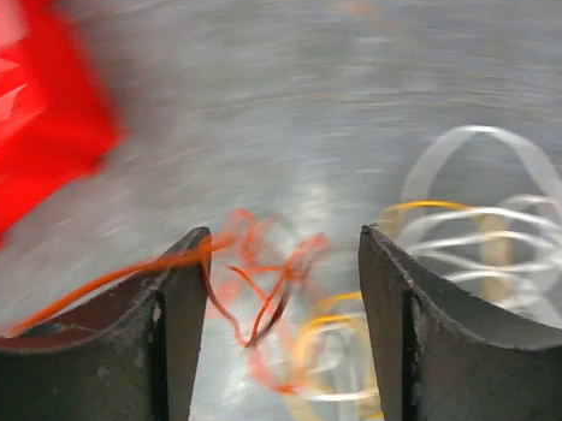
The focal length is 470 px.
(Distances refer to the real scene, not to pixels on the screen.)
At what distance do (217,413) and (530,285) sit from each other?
169 millimetres

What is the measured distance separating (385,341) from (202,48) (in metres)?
0.216

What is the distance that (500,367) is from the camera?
55mm

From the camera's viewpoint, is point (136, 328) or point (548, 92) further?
point (548, 92)

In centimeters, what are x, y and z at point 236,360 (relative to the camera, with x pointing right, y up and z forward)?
(-2.3, -7.9, 25.4)

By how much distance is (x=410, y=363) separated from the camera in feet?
0.311

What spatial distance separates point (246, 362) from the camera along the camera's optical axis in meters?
0.252

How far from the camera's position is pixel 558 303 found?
0.206m

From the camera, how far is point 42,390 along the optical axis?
0.051m

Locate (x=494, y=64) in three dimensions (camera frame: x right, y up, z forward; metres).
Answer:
(0.103, 0.071, 0.222)

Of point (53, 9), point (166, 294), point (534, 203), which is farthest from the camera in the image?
point (53, 9)

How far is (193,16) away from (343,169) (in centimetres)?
13.4

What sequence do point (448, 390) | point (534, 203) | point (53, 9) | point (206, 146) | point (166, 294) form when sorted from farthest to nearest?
point (53, 9)
point (206, 146)
point (534, 203)
point (166, 294)
point (448, 390)

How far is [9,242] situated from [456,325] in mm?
313

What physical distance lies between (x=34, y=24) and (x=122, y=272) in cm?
14.4

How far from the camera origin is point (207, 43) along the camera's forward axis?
274 millimetres

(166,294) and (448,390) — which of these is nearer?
(448,390)

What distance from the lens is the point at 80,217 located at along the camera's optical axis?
0.294 metres

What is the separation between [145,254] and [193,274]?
0.161 metres

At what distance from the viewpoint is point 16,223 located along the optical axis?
0.310 metres

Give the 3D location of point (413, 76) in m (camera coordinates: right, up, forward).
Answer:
(0.067, 0.068, 0.234)

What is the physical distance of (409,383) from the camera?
0.096 metres

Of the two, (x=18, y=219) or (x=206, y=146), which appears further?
(x=18, y=219)
